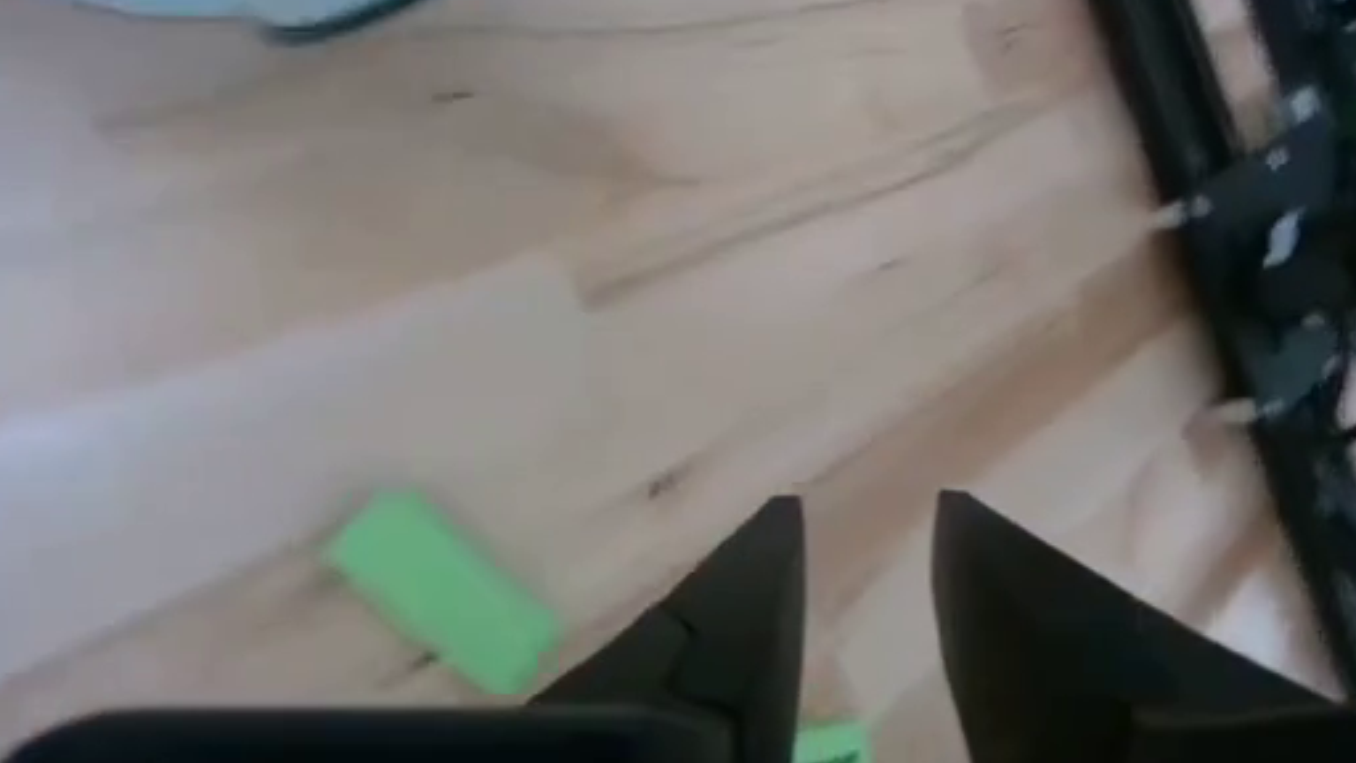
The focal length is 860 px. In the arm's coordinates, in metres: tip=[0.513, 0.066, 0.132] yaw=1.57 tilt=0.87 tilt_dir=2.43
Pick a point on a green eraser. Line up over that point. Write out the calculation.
Green eraser: at (448, 600)
Going straight down, the gripper lands at: (505, 566)
Offset right in the picture ≈ -0.013 m
Offset up in the picture ≈ -0.008 m
Picture right, in the arm's axes = (cos(yaw), sin(yaw)) = (cos(1.57), sin(1.57)) = (0.001, 1.000)
Picture up, in the arm's axes = (-sin(yaw), cos(yaw)) = (-1.000, 0.001)
Move = offset right × picture right + offset up × picture up = -0.013 × (0.001, 1.000) + (-0.008) × (-1.000, 0.001) = (0.008, -0.013) m
Target = tip + move = (0.513, 0.066) + (0.008, -0.013) = (0.521, 0.053) m
Distance to move = √(0.008² + (-0.013)²) = 0.015 m
Already lined up (within 0.02 m)? 0.015 < 0.02, so yes
